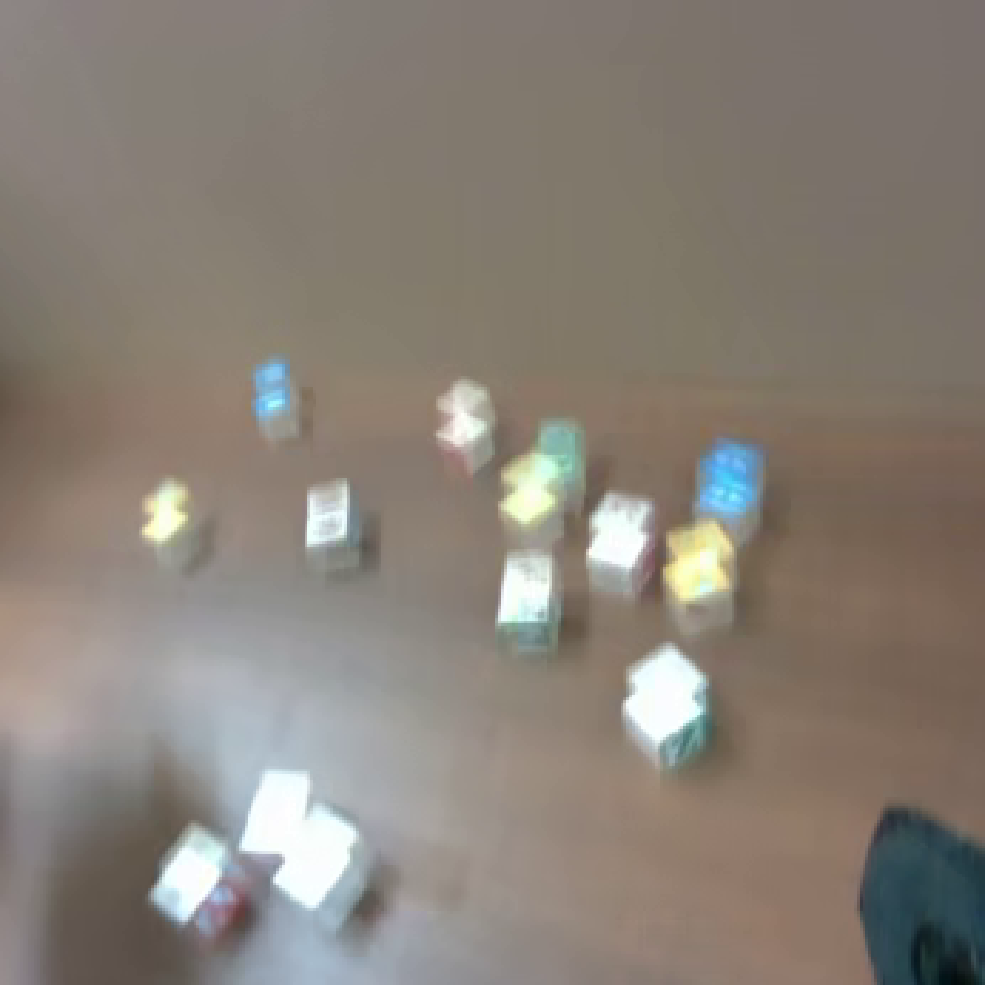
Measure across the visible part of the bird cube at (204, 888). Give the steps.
True span ≈ 4.9 cm
Endpoints: (167, 856), (240, 919)
Span in the image = √((240 - 167)² + (919 - 856)²) = 96 px
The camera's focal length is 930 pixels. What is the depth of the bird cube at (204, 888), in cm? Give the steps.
Distance = focal length × true span / span in the image = 930 × 4.9 / 96 = 47.5 cm
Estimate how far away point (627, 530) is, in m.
0.558
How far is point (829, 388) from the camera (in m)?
0.623
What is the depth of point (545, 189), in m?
0.605
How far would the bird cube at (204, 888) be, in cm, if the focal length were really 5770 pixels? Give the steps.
Distance = focal length × true span / span in the image = 5770 × 4.9 / 96 = 294.5 cm
